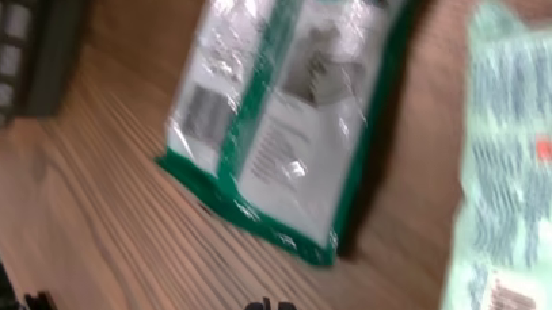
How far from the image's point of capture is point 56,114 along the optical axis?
1.434 feet

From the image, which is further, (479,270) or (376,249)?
(376,249)

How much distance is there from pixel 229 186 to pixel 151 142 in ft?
0.35

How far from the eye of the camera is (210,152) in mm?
252

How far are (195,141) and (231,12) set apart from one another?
76mm

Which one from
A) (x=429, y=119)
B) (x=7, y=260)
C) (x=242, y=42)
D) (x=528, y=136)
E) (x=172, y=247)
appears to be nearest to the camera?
(x=528, y=136)

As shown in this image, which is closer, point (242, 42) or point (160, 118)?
point (242, 42)

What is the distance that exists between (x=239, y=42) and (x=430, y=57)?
10.5 centimetres

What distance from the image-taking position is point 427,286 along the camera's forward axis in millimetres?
180

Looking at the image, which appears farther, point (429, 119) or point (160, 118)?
point (160, 118)

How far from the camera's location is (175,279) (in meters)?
0.29

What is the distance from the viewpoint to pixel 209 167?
25.2 centimetres

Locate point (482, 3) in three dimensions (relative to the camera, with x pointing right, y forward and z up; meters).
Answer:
(0.079, 0.170, 0.058)

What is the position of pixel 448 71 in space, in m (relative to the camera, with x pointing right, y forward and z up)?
(0.069, 0.178, 0.034)

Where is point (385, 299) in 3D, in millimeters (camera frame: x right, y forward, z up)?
(48, 191, -63)

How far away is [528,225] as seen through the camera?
0.13 m

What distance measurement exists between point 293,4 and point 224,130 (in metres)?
0.08

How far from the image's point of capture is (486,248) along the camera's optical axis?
5.64 inches

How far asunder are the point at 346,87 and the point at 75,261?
0.33 meters

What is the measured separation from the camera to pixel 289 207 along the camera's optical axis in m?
0.21

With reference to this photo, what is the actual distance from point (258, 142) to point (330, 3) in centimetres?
7.6

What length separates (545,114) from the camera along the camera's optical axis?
12.5 centimetres

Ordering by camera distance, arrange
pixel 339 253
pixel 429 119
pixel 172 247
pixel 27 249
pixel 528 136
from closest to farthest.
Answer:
pixel 528 136 < pixel 429 119 < pixel 339 253 < pixel 172 247 < pixel 27 249
